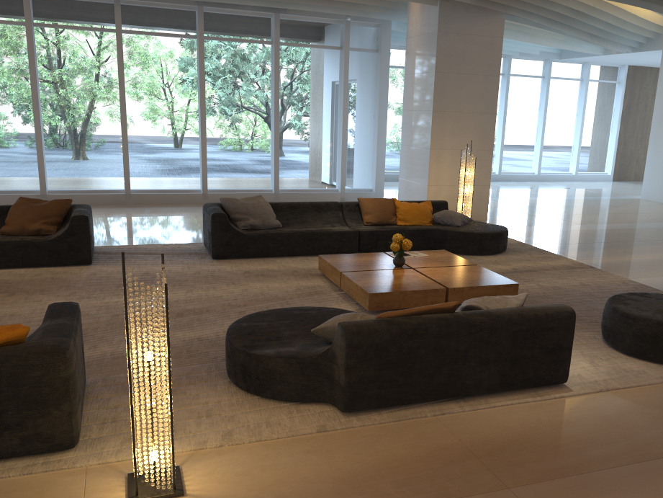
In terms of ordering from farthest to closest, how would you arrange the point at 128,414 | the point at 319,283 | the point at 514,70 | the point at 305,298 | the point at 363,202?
the point at 514,70
the point at 363,202
the point at 319,283
the point at 305,298
the point at 128,414

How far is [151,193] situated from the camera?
39.6ft

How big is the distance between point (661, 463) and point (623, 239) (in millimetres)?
7348

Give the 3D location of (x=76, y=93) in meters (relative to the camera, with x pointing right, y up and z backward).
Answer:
(-4.43, 2.70, -11.54)

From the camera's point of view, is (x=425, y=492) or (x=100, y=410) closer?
(x=425, y=492)

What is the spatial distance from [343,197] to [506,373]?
930 cm

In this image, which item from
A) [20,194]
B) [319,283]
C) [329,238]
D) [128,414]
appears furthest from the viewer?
[20,194]

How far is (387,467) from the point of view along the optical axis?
3325 millimetres

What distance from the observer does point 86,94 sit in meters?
11.6

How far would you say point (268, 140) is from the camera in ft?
41.7

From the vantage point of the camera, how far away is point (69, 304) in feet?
13.3

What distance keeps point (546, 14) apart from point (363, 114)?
3924 millimetres

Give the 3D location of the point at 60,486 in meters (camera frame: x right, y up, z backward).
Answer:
(-1.32, -1.15, -3.13)

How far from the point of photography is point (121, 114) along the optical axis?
11.6m

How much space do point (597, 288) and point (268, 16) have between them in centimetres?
818

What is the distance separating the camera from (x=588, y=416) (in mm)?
3938

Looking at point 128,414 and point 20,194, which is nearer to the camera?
point 128,414

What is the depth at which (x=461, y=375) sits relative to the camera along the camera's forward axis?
13.2 ft

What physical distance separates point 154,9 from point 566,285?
869 cm

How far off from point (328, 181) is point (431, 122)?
311cm

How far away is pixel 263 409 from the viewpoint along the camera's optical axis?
393 cm

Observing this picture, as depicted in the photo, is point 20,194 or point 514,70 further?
point 514,70

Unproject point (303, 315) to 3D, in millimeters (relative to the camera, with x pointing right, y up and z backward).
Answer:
(-208, -494, -4759)
